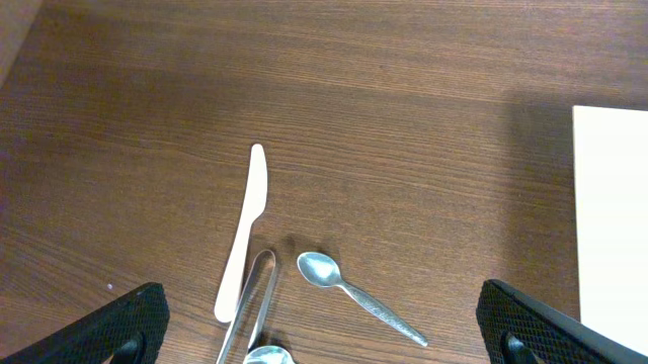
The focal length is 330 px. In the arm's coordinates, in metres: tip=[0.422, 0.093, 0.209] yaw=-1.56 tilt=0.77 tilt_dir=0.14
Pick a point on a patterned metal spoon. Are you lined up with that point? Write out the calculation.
Patterned metal spoon: pixel (353, 293)
Going straight down, the gripper lands at: (353, 289)
Offset right in the image ≈ 0.000 m
Offset up in the image ≈ -0.003 m
Image right, in the arm's axes = (cos(yaw), sin(yaw)) = (cos(-1.56), sin(-1.56)) = (0.011, -1.000)
Image up, in the arm's axes = (-sin(yaw), cos(yaw)) = (1.000, 0.011)
Move = offset right * image right + offset up * image up = 0.000 * (0.011, -1.000) + (-0.003) * (1.000, 0.011) = (-0.003, 0.000) m
Target = tip + move = (0.422, 0.093) + (-0.003, 0.000) = (0.419, 0.093) m
Length of the move = sqrt((-0.003)^2 + 0.000^2) = 0.003 m
Lined up (within 0.02 m)? 0.003 < 0.02, so yes
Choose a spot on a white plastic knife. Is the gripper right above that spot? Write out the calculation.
White plastic knife: pixel (243, 233)
Going straight down, the gripper lands at: (353, 289)
Offset right in the image ≈ -0.109 m
Offset up in the image ≈ 0.053 m
Image right, in the arm's axes = (cos(yaw), sin(yaw)) = (cos(-1.56), sin(-1.56)) = (0.011, -1.000)
Image up, in the arm's axes = (-sin(yaw), cos(yaw)) = (1.000, 0.011)
Move = offset right * image right + offset up * image up = -0.109 * (0.011, -1.000) + 0.053 * (1.000, 0.011) = (0.052, 0.110) m
Target = tip + move = (0.422, 0.093) + (0.052, 0.110) = (0.474, 0.203) m
Length of the move = sqrt(0.052^2 + 0.110^2) = 0.122 m
Lined up (within 0.02 m)? 0.122 >= 0.02, so no
